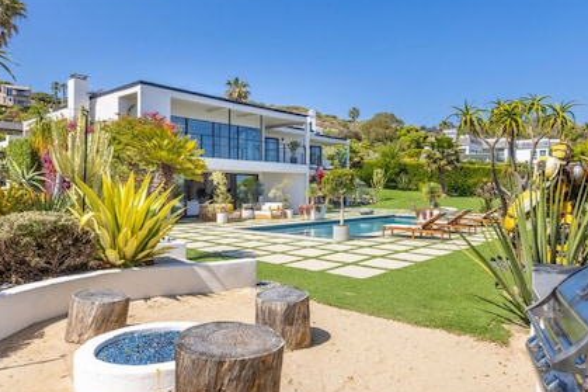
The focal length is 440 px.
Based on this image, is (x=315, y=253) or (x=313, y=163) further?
(x=313, y=163)

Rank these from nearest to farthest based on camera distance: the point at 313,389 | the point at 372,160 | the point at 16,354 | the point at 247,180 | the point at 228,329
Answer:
1. the point at 228,329
2. the point at 313,389
3. the point at 16,354
4. the point at 247,180
5. the point at 372,160

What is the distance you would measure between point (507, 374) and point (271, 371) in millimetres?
2800

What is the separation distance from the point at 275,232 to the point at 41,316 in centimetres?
1232

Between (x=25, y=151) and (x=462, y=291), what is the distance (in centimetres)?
2104

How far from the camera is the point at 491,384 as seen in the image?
4.17 meters

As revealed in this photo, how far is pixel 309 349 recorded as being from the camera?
16.9ft

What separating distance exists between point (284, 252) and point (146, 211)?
5846 mm

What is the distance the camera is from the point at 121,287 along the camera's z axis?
6.85m

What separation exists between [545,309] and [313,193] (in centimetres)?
2545

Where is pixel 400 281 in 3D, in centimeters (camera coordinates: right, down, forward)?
(211, 168, 856)

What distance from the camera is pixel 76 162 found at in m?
8.57

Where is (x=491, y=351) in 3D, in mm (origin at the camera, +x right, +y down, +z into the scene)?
(2268, 1778, 4914)

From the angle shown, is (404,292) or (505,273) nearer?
(505,273)

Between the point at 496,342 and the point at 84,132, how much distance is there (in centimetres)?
778

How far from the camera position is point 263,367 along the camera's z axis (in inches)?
113

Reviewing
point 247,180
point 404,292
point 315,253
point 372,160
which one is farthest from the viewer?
point 372,160

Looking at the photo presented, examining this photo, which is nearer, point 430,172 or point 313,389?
point 313,389

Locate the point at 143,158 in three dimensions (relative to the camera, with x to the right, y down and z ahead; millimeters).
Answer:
(-3520, -903, 10786)

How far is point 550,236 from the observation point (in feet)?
13.9

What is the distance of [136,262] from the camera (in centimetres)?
724

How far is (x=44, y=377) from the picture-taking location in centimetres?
446

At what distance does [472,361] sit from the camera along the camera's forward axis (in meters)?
4.67
